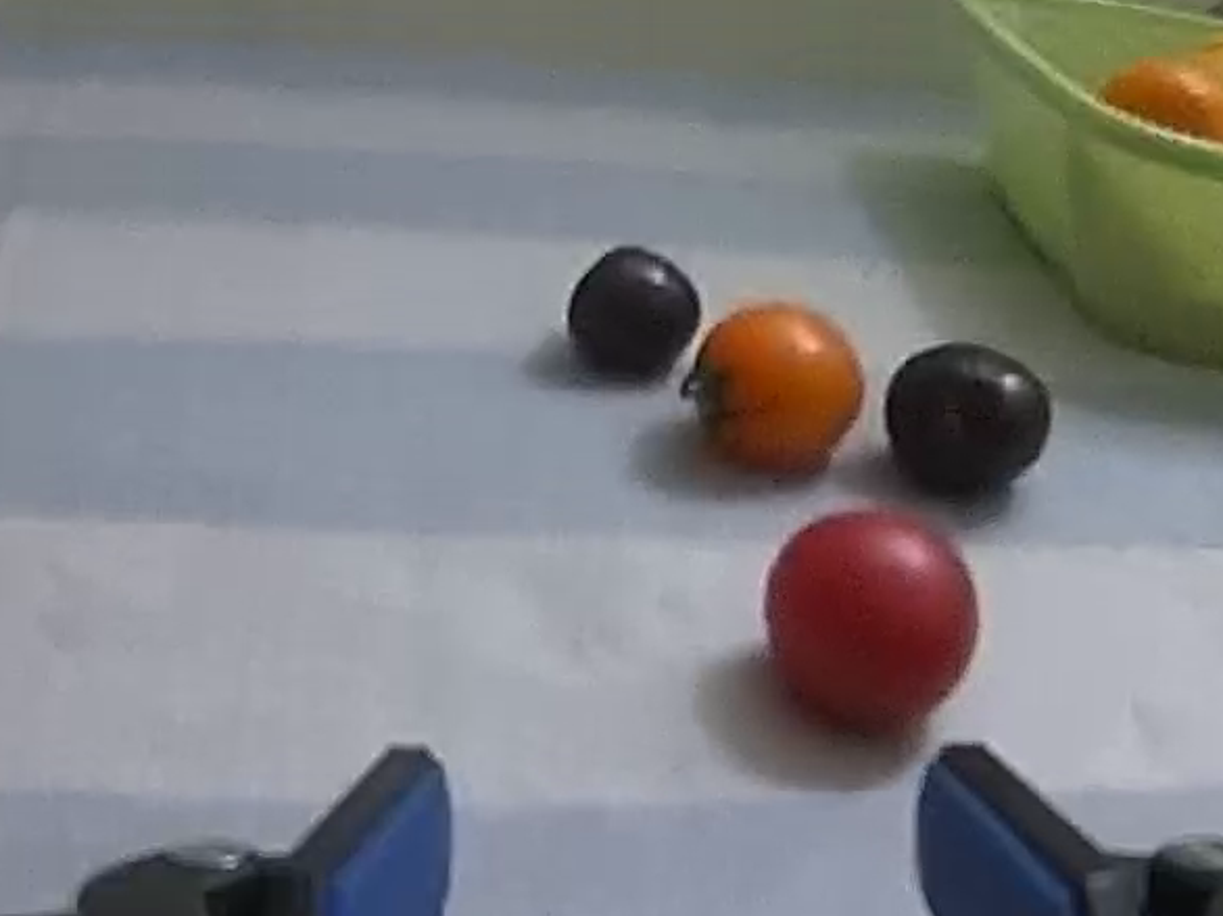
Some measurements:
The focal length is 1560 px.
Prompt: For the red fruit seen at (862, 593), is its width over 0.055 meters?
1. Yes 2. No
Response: 2

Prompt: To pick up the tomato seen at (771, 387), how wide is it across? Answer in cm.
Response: 2.9 centimeters

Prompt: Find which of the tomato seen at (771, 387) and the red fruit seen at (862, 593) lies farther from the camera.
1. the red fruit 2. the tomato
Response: 2

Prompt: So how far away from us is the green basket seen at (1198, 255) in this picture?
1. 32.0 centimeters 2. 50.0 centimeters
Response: 1

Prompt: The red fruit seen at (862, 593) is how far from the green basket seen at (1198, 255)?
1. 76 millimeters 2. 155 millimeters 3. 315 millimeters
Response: 2

